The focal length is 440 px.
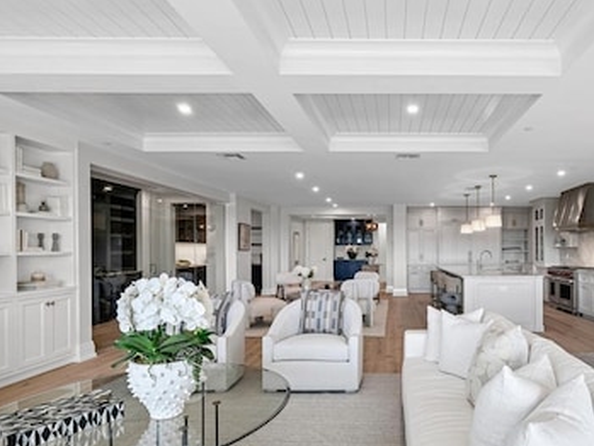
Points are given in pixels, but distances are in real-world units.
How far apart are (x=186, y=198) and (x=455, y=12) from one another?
26.6 feet

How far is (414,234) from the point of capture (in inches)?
459

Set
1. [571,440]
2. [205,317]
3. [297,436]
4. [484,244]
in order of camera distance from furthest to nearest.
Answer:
[484,244], [297,436], [205,317], [571,440]

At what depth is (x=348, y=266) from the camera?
561 inches

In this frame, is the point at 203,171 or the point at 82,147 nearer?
the point at 82,147

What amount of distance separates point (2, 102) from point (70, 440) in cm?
348

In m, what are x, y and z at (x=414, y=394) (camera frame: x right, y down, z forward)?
(0.69, 0.99, 2.40)

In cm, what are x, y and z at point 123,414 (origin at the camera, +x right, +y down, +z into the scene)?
(-78, 91, 224)

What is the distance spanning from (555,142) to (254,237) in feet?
29.0

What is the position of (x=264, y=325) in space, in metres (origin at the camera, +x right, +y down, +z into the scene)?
(-0.47, 1.78, 7.72)

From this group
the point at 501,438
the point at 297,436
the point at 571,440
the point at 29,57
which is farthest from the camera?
the point at 29,57

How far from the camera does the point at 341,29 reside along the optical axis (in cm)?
288

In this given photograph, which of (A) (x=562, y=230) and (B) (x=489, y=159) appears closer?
(B) (x=489, y=159)

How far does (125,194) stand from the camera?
8.86 m

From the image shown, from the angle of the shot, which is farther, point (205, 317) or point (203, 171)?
point (203, 171)

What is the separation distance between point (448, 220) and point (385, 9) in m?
9.70

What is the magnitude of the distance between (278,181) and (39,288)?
4.07 metres

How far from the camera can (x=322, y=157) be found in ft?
19.4

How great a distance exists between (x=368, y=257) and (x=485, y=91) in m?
13.3

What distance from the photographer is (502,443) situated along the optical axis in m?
1.31

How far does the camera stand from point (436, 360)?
9.63ft

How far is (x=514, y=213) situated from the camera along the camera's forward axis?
11.1 m

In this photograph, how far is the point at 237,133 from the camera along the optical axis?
19.0ft
